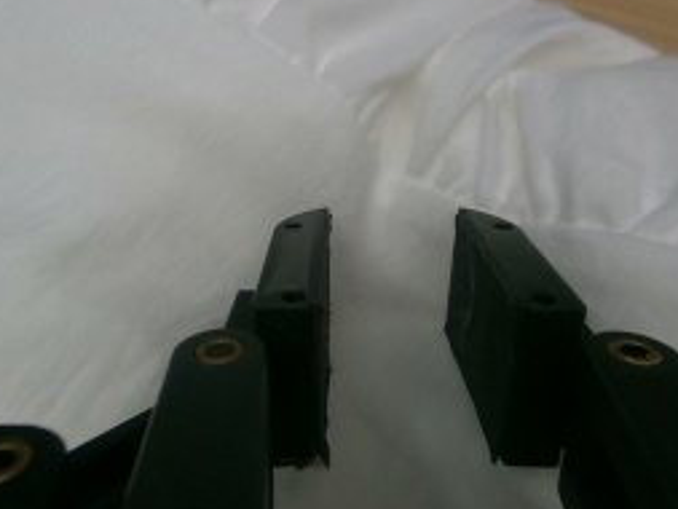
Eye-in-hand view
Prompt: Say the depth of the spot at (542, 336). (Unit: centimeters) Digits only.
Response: 8

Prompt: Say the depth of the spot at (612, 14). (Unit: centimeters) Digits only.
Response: 25

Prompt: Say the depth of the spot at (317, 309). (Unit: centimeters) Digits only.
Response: 8

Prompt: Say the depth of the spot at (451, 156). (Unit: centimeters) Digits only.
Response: 18

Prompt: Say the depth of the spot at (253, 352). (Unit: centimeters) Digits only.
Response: 7

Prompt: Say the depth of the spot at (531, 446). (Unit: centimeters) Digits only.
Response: 8

